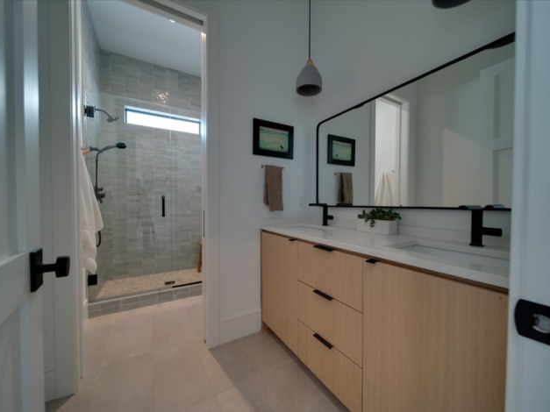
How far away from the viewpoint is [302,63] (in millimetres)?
1974

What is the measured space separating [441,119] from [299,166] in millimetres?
1079

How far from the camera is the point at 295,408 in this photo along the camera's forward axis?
1110mm

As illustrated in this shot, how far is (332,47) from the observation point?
1820 millimetres

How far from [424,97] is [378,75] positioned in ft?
1.30

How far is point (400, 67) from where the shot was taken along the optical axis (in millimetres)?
1353

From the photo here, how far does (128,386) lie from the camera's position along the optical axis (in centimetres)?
124

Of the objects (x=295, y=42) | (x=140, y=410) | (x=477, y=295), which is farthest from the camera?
(x=295, y=42)

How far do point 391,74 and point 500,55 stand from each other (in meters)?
0.55

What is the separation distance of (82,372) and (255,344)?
108 cm

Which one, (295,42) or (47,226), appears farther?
(295,42)

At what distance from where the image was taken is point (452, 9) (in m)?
1.13

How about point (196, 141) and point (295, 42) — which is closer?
point (295, 42)

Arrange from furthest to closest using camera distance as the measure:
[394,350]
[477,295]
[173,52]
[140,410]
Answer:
[173,52], [140,410], [394,350], [477,295]

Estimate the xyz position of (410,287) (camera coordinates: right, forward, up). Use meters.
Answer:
(0.49, 0.75, -0.30)

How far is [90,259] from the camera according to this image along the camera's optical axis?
4.66 feet

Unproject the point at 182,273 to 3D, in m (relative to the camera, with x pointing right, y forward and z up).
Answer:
(-1.34, 3.05, -0.99)

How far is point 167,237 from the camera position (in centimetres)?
310

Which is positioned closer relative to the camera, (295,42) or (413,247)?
(413,247)

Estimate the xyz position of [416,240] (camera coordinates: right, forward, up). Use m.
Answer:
(0.77, 1.14, -0.19)

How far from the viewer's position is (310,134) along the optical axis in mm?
2036

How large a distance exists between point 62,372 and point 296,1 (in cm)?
325

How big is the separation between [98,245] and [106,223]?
1.39 ft
